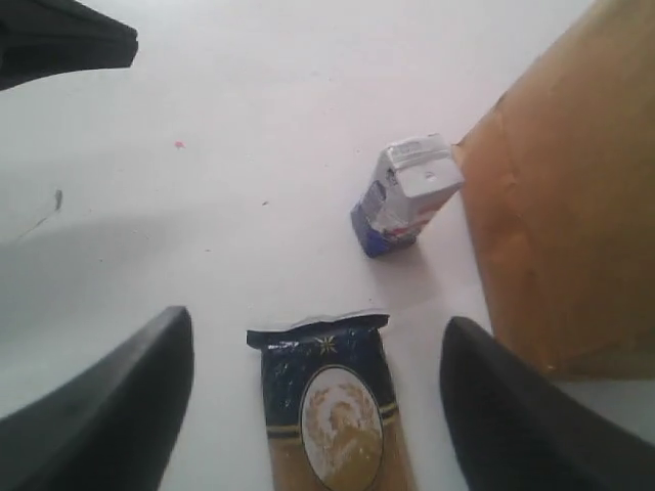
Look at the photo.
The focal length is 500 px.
What's the distance from my viewpoint to the spot at pixel <256, 395>?
0.336 meters.
Which is farther away in this picture, the spot at pixel <101, 30> or the spot at pixel <342, 426>?
The spot at pixel <342, 426>.
Could you estimate how far the spot at pixel <43, 153> is from the camera?
0.396 meters.
Taking 0.6 meters as the threshold, is the spot at pixel <626, 301> beyond it from the camera? (yes/no)
No.
Who is nearer to the camera, the spot at pixel <128, 263> or the spot at pixel <505, 62>?
The spot at pixel <128, 263>.
What's the straight distance from the spot at pixel <505, 62> over to the spot at pixel <128, 263>?
0.407 meters.
